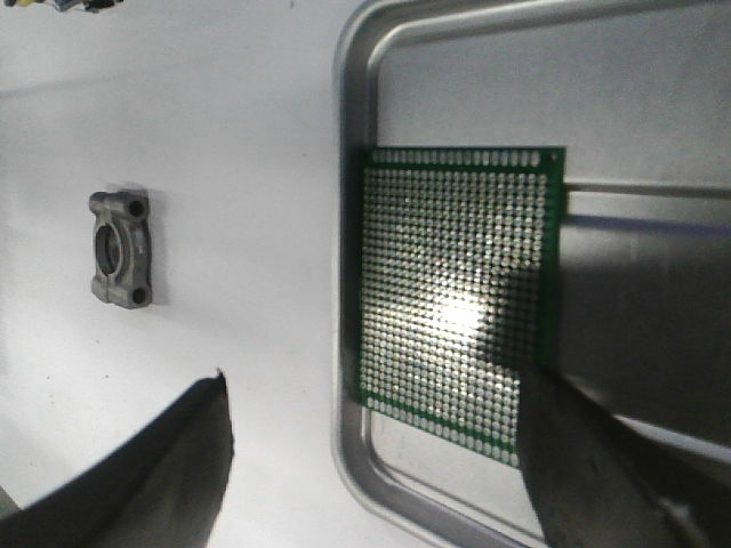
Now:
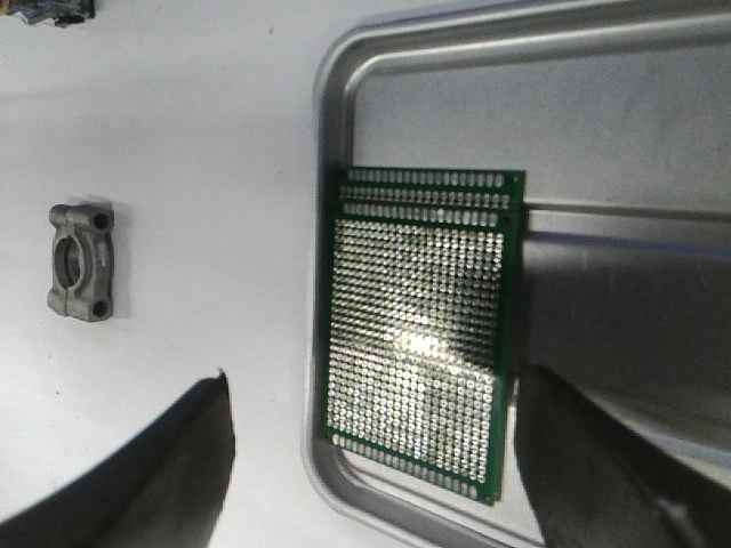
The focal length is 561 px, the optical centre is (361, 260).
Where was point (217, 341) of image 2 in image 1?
[249, 330]
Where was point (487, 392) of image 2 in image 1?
hidden
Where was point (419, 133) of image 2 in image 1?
[447, 108]
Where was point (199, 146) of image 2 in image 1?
[225, 130]
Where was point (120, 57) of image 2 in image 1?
[147, 41]
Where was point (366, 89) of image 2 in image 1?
[389, 62]
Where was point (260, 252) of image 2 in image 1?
[288, 239]
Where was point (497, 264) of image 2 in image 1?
[536, 252]
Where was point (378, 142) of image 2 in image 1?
[403, 119]
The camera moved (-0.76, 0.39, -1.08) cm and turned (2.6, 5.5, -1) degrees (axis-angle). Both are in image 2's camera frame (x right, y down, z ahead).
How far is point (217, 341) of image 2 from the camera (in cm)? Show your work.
Same point in image 1: (249, 330)
Lens distortion: small
With the camera's turn undone = (249, 330) rotated by (-2.6, -5.5, 1) degrees = (189, 356)
Shift in x = 189 - 217 = -28 px
Pixels from centre = 189 - 361 = -172 px
Depth = (focal length · move right - pixels from centre · move ahead) / shift = (561 · (-0.76) - (-172) · (-1.08)) / (-28) = (-426.36 - 185.76) / (-28) = -612.12 / (-28) = 21.9 cm
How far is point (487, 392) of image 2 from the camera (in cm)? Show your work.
Same point in image 1: hidden, so can't triangulate
Depth ≈ 15.3 cm
